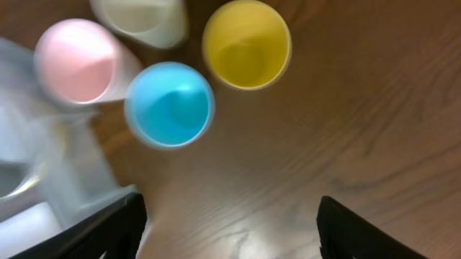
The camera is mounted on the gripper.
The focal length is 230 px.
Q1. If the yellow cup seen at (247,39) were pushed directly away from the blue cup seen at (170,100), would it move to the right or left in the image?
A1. right

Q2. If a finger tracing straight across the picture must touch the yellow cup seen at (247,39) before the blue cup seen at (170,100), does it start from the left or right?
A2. right

